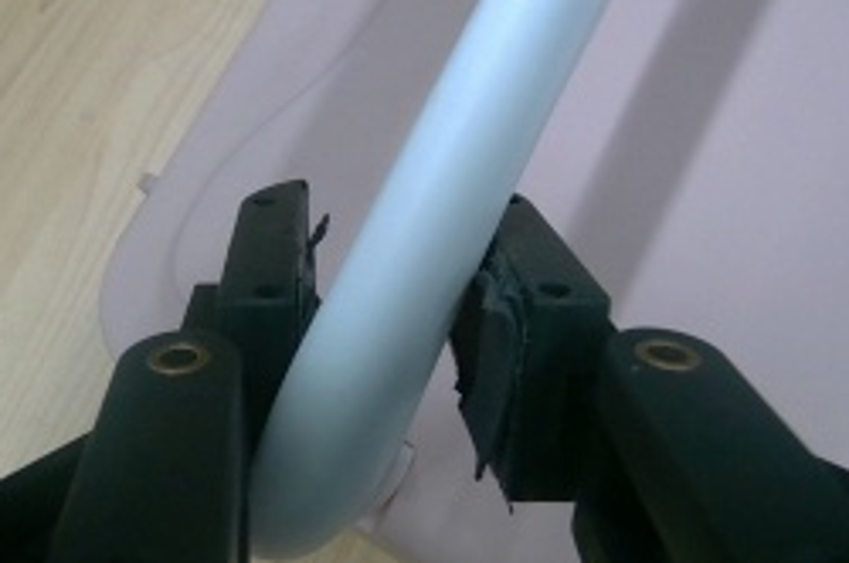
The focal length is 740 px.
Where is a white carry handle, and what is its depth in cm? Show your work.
Location: (358, 378)
Opposite edges: (392, 169), (496, 219)
Apparent size = sqrt((496 - 392)**2 + (219 - 169)**2) = 115 px
Real size ~ 1.5 cm
Depth = focal length * real size / apparent size = 740 * 1.5 / 115 = 9.7 cm
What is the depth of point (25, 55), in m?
0.346
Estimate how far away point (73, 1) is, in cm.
35.1
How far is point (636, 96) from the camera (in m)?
0.204
